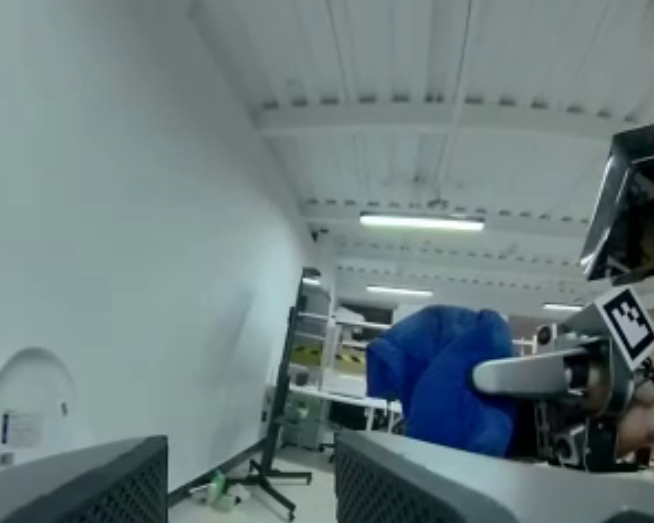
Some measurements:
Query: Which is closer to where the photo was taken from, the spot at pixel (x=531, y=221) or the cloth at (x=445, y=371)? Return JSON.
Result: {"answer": "cloth at (x=445, y=371)"}
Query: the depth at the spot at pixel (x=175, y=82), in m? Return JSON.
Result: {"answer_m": 1.42}
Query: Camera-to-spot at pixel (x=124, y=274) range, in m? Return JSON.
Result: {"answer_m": 1.18}
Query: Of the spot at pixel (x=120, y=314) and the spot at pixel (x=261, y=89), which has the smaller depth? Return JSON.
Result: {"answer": "spot at pixel (x=120, y=314)"}
